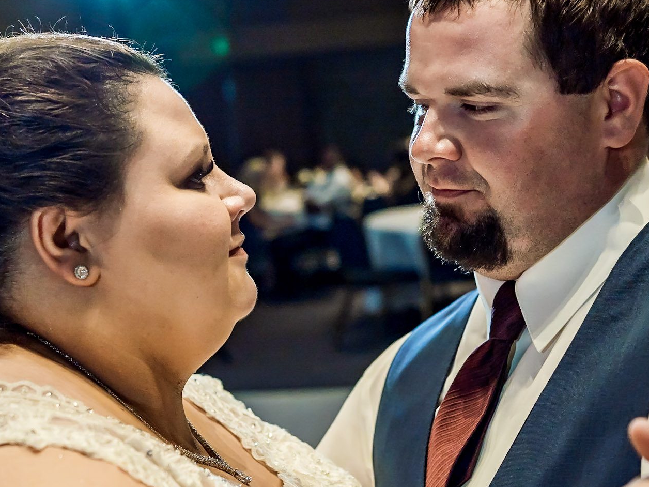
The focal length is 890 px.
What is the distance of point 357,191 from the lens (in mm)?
8467

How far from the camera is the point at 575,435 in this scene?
3.84 ft

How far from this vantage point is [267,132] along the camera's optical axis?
38.1ft

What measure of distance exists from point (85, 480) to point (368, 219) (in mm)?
5050

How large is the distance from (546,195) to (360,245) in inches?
166

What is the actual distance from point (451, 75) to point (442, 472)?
595 mm

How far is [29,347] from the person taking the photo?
115cm

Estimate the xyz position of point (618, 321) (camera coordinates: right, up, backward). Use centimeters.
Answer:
(41, -11, -123)

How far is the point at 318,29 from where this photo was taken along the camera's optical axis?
35.4 feet

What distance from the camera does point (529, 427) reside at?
1.22 meters

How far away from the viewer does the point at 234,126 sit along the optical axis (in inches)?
443

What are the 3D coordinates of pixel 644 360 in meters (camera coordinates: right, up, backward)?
(0.42, -0.15, -1.17)

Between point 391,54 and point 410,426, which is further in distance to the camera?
point 391,54

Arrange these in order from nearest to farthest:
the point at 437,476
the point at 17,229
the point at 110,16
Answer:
the point at 17,229
the point at 437,476
the point at 110,16

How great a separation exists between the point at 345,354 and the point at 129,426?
14.8ft

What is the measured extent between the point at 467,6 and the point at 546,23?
4.7 inches

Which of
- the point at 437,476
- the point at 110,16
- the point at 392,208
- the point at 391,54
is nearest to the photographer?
the point at 437,476

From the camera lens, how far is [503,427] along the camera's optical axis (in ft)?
4.28

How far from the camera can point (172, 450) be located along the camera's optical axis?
43.9 inches

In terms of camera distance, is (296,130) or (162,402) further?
(296,130)

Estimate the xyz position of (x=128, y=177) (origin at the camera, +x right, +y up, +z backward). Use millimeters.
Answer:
(-252, 86, -1148)

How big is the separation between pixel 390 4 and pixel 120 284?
1004 centimetres
